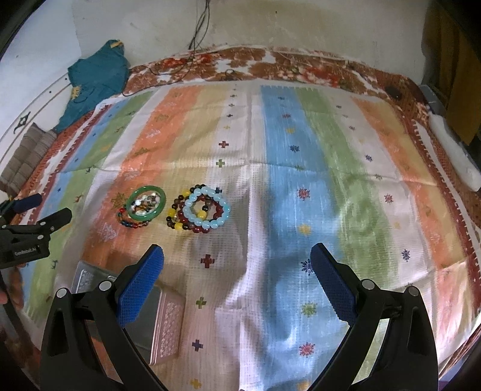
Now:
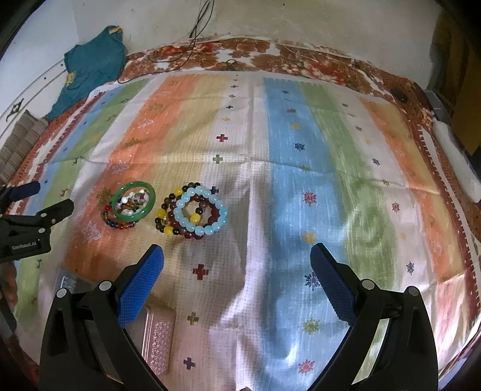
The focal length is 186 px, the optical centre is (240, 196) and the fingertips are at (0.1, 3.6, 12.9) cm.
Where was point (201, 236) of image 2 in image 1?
[207, 229]
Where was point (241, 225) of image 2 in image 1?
[242, 219]
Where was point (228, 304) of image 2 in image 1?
[232, 287]
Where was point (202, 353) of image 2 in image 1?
[209, 334]
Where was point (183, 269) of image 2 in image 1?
[192, 259]
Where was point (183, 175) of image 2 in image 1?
[189, 179]
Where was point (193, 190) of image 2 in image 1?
[200, 190]
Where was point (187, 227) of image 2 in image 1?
[195, 222]
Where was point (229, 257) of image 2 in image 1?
[232, 247]
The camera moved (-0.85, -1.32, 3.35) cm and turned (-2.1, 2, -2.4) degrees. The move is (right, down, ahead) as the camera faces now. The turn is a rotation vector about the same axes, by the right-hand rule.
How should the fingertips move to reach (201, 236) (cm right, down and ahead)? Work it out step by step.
Match in image 1: (207, 229)
Lens distortion: small
Corrected for the turn = (207, 229) rotated by (2.1, -2, 2.4) degrees = (199, 221)
Disparity in y = 221 - 236 = -15 px
Pixels from centre = 221 - 196 = 25 px
Depth = (focal length * move down - pixels from centre * move ahead) / disparity = (186 * (-1.32) - 25 * 3.35) / (-15) = (-245.52 - 83.75) / (-15) = -329.27 / (-15) = 22.0 cm
Right of the camera = (x - centre x) * depth / focal length = (201 - 240) * 22.0 / 186 = -4.6 cm
Down from the camera = (y - centre y) * depth / focal length = (236 - 196) * 22.0 / 186 = 4.7 cm
Offset = (right, down, depth) - fingertips = (-4.6, 4.7, 22.0) - (0.1, 3.6, 12.9) = (-4.7, 1.1, 9.1) cm
Between the fingers? no
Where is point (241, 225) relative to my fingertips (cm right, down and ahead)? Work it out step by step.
Match in image 1: (242, 219)
Lens distortion: small
Corrected for the turn = (242, 219) rotated by (2.1, -2, 2.4) degrees = (235, 212)
Disparity in y = 212 - 225 = -13 px
Pixels from centre = 212 - 196 = 16 px
Depth = (focal length * move down - pixels from centre * move ahead) / disparity = (186 * (-1.32) - 16 * 3.35) / (-13) = (-245.52 - 53.6) / (-13) = -299.12 / (-13) = 23.0 cm
Right of the camera = (x - centre x) * depth / focal length = (241 - 240) * 23.0 / 186 = 0.1 cm
Down from the camera = (y - centre y) * depth / focal length = (225 - 196) * 23.0 / 186 = 3.6 cm
Offset = (right, down, depth) - fingertips = (0.1, 3.6, 23.0) - (0.1, 3.6, 12.9) = (0.0, 0.0, 10.1) cm
Between the fingers? no
